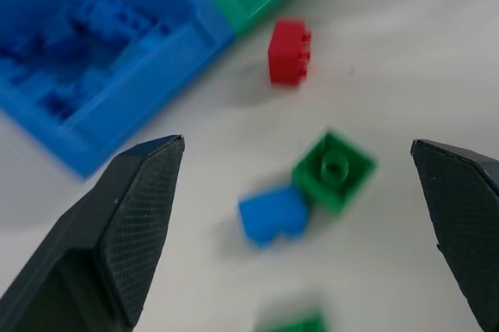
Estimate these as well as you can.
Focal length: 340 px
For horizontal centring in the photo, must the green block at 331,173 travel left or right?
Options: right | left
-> left
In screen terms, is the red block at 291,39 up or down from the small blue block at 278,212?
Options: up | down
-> up
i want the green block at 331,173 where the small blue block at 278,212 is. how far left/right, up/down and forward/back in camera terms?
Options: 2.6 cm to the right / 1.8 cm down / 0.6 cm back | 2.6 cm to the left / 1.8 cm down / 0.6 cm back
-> 2.6 cm to the left / 1.8 cm down / 0.6 cm back
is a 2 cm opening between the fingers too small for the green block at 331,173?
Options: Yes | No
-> Yes
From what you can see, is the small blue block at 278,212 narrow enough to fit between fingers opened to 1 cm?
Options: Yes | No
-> No
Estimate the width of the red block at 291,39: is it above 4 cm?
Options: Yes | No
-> No
